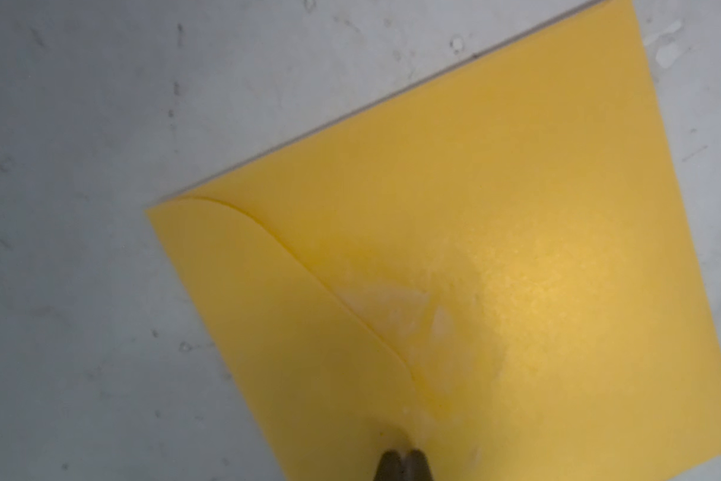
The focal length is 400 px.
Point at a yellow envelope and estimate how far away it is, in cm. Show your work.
Position in the image: (493, 241)
Endpoints: (254, 417), (686, 219)
Apparent size = sqrt((686 - 254)**2 + (417 - 219)**2) = 475 px
True size ~ 11.0 cm
Depth = focal length * true size / apparent size = 400 * 11.0 / 475 = 9.3 cm
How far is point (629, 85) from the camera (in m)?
0.09
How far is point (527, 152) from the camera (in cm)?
8.9
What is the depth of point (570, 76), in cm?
8.7
